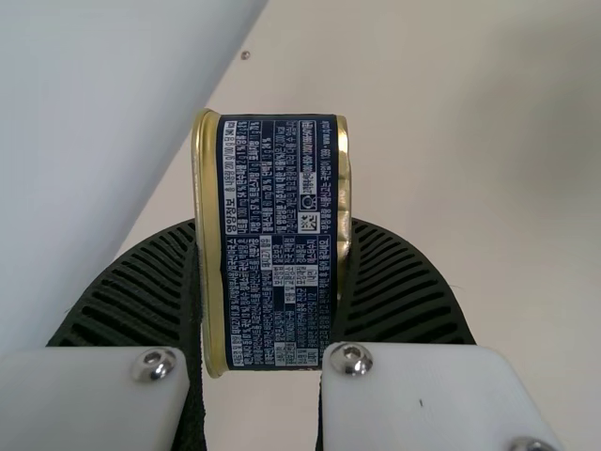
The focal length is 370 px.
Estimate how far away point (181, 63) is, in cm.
53.3
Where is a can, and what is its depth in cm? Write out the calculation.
Location: (272, 173)
Opposite edges: (268, 115), (282, 368)
Size in the image = √((282 − 268)² + (368 − 115)²) = 253 px
Real size ≈ 8.0 cm
Distance = focal length × real size / size in the image = 370 × 8.0 / 253 = 11.7 cm
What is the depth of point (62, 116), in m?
0.441
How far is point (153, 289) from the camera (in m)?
0.094
